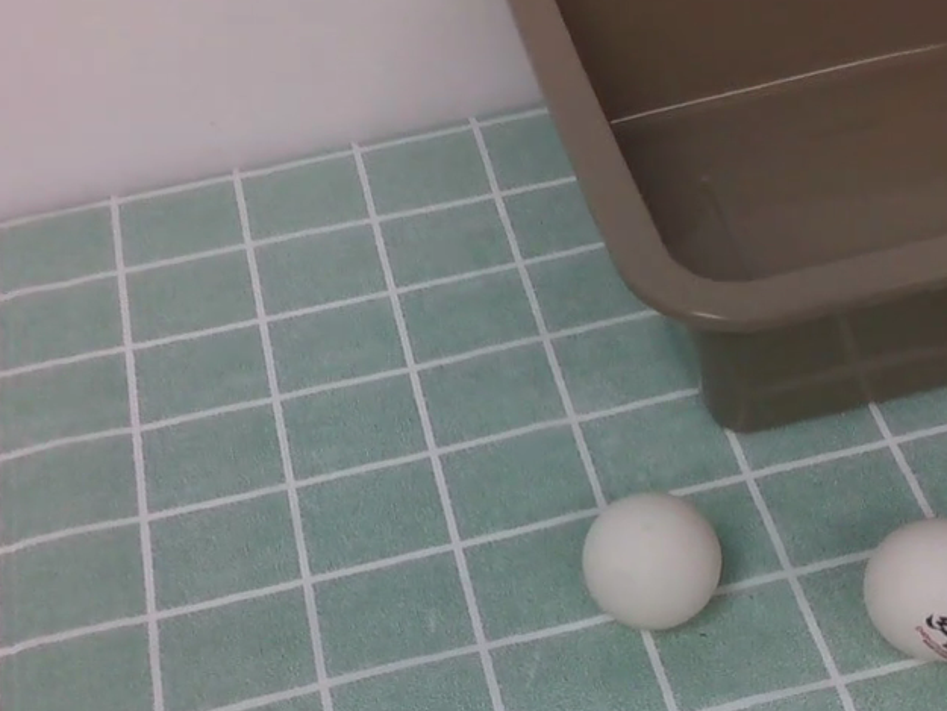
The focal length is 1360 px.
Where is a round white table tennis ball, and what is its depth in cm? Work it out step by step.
Position in the image: (937, 569)
Opposite edges: (939, 519), (939, 660)
Apparent size = 660 - 519 = 141 px
Physical size ≈ 3.9 cm
Depth = focal length · physical size / apparent size = 1360 · 3.9 / 141 = 37.6 cm
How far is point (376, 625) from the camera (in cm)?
41.4
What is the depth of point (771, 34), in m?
0.512
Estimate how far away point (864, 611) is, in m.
0.405
